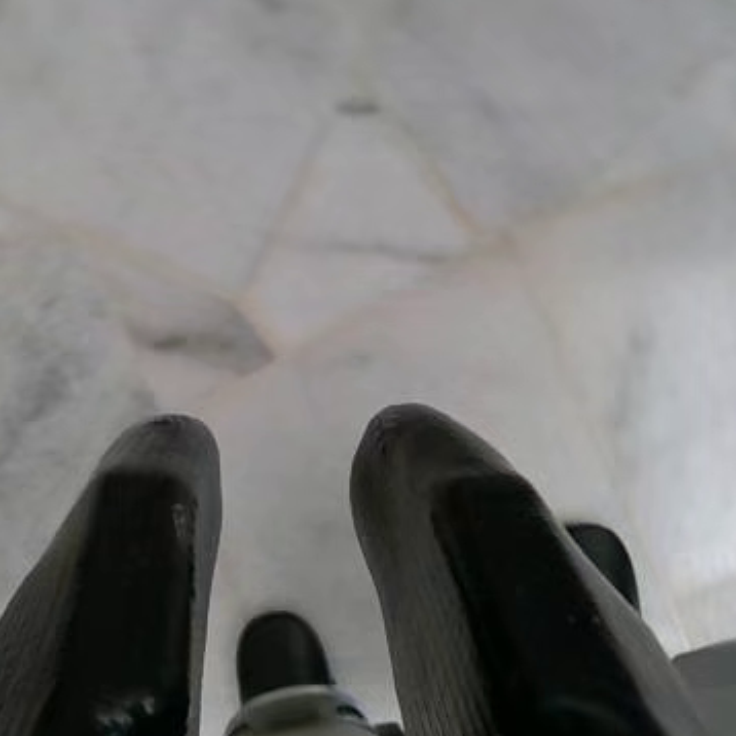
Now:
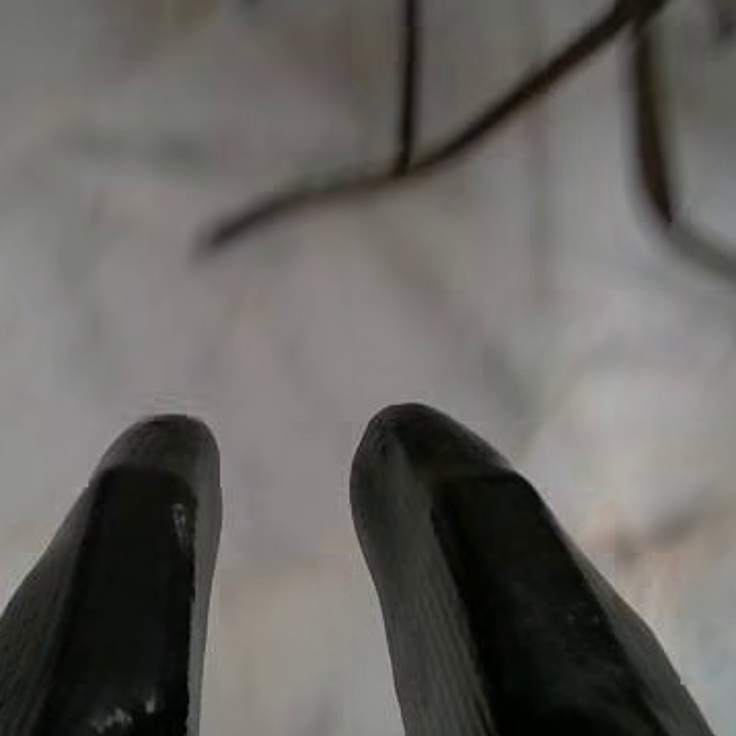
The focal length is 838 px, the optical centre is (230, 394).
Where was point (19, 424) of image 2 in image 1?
[228, 123]
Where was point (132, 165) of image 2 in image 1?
out of view
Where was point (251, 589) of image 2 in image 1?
[537, 223]
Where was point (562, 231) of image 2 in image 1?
out of view
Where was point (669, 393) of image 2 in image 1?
out of view
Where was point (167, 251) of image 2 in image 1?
out of view
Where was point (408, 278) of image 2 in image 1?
out of view
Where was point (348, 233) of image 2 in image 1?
out of view
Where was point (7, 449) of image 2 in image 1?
[225, 153]
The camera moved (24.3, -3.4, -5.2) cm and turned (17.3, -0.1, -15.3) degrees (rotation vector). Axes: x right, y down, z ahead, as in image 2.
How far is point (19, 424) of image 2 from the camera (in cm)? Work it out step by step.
Same point in image 1: (228, 123)
Lens distortion: small
Corrected for the turn = (228, 123) rotated by (-17.3, 0.1, 15.3) degrees = (265, 391)
Shift in x = 265 - 19 = 246 px
Pixels from centre = 265 - 230 = 35 px
Depth = (focal length * move right - pixels from centre * move ahead) / shift = (838 * 24.3 - 35 * (-5.2)) / 246 = (20363.4 - (-182)) / 246 = 20545.4 / 246 = 83.5 cm
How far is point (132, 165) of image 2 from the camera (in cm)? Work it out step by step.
Same point in image 1: out of view, so can't triangulate
Depth by eye ~ 95.2 cm
